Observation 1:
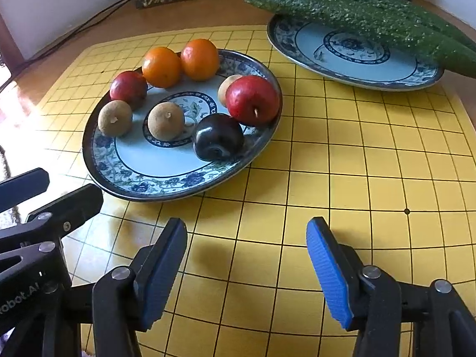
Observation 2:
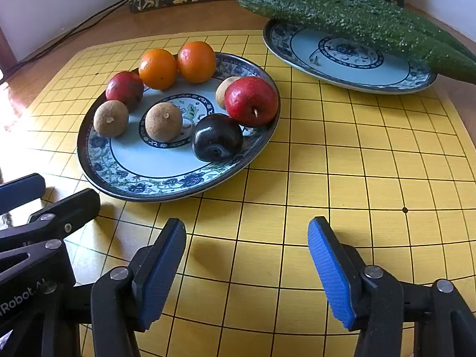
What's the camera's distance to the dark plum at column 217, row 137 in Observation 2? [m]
0.136
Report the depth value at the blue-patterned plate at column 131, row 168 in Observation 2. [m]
0.152
